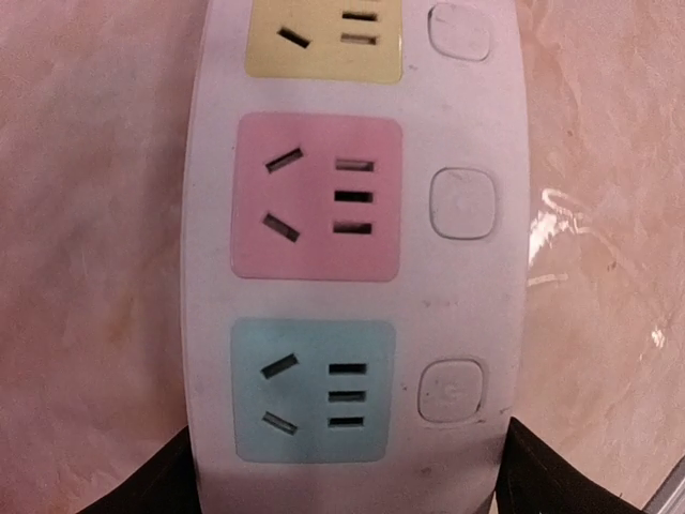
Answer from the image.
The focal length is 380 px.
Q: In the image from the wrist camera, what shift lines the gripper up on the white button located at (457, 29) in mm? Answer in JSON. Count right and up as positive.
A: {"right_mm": 24, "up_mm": 101}
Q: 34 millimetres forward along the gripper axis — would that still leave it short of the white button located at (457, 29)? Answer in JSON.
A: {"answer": false}
